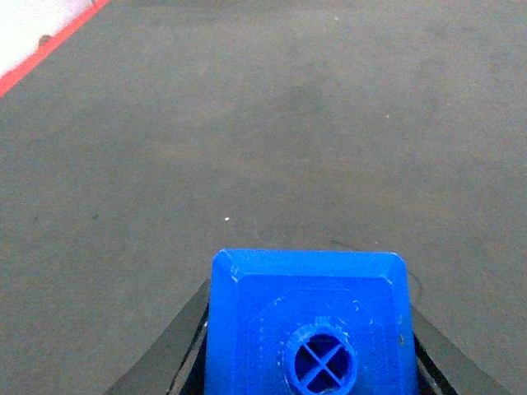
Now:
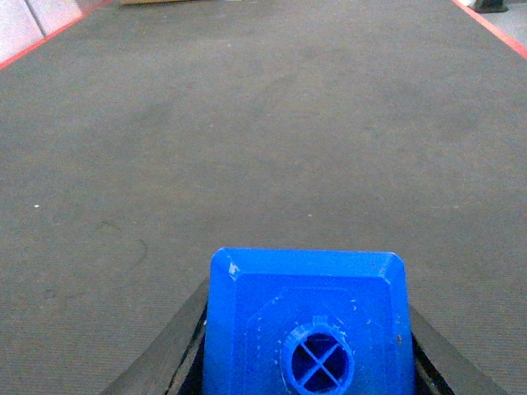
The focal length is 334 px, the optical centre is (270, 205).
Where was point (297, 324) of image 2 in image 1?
moved
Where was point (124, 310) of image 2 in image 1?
hidden
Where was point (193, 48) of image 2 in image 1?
[292, 20]
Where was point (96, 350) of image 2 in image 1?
out of view
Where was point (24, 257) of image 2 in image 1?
hidden
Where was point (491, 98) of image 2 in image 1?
out of view
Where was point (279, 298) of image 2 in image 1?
moved
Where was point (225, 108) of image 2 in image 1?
[384, 94]
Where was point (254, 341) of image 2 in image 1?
moved
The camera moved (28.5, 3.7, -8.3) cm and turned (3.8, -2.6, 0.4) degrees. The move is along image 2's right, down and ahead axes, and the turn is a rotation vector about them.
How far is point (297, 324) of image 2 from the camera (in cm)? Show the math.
Same point in image 1: it moved, so can't triangulate
Estimated depth ≈ 6.8 cm
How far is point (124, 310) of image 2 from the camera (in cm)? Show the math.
Same point in image 1: hidden, so can't triangulate
Estimated depth ≈ 31.9 cm
